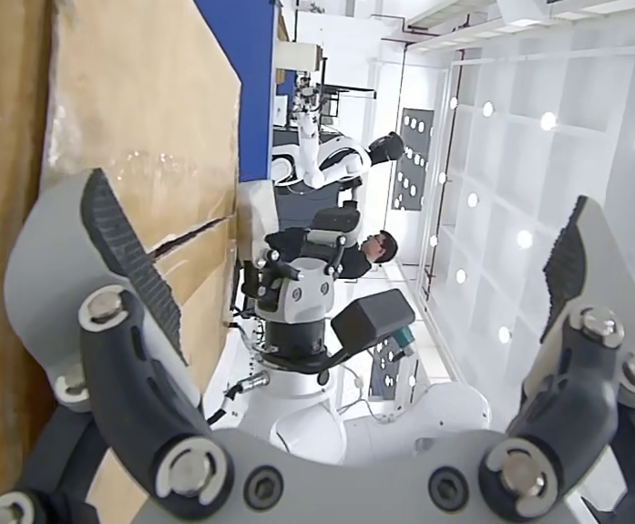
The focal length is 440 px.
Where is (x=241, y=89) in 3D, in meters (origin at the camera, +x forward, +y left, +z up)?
(1.139, 0.207, 0.460)

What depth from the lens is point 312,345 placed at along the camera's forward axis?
0.413 meters

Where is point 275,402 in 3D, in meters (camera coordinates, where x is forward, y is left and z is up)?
(0.409, 0.036, -0.121)

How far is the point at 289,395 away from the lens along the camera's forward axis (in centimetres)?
40.8

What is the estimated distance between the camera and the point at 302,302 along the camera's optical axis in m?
0.404

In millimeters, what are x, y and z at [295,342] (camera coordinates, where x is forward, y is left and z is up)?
(407, 19, -70)

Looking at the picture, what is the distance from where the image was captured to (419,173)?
26.113 feet

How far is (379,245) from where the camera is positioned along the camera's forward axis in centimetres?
313.8

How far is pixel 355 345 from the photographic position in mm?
336

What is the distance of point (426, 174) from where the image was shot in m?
7.977

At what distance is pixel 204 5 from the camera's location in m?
1.039

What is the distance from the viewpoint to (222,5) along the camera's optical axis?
1.039m
